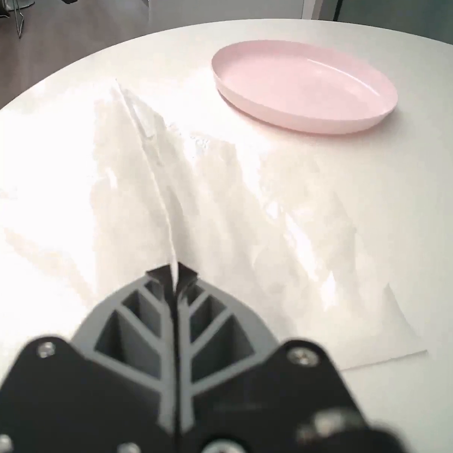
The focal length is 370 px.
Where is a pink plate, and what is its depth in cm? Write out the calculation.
Pixel: (289, 84)
Edges: (212, 68), (394, 107)
Span in pixels = √((394 - 212)² + (107 - 68)²) = 186 px
Physical span ≈ 18.0 cm
Distance from the camera = focal length · physical span / span in pixels = 370 · 18.0 / 186 = 35.8 cm
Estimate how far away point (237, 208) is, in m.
0.216
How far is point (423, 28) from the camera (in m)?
0.881
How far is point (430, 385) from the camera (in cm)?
14.6
